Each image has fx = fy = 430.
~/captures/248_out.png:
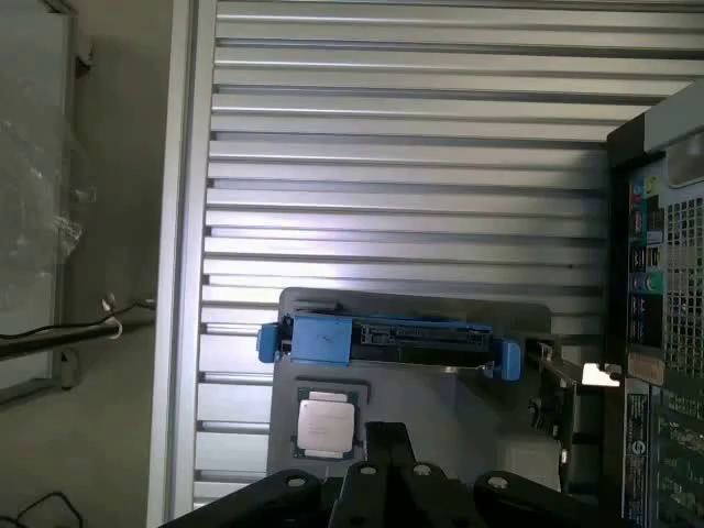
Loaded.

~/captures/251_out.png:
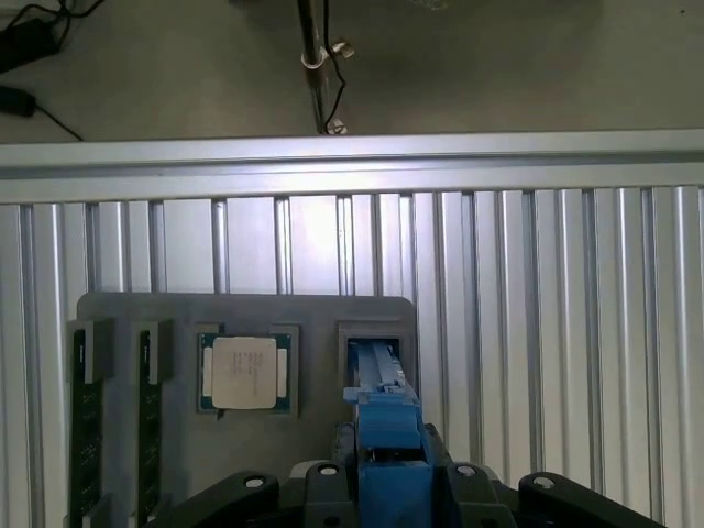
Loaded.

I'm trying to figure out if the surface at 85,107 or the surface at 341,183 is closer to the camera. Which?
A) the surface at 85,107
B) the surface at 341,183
B
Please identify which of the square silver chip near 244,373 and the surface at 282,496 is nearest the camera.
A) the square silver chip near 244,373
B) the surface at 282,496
B
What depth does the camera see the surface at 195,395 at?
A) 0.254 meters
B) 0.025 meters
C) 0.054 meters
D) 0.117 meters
A
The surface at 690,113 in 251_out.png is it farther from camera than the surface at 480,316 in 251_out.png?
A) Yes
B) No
A
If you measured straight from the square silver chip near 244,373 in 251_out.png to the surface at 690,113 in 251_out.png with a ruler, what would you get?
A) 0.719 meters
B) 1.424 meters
B
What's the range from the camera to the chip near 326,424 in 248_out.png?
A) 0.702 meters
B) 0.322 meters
B
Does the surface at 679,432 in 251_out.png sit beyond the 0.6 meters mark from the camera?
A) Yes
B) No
B
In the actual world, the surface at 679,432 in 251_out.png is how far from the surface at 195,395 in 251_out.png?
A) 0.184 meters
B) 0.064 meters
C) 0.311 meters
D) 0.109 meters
C
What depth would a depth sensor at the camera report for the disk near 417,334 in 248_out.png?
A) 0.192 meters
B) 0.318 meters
A
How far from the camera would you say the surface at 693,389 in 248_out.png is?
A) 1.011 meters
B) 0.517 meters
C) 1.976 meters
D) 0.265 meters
D
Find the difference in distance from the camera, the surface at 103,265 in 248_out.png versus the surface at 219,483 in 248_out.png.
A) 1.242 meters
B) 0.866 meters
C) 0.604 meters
B
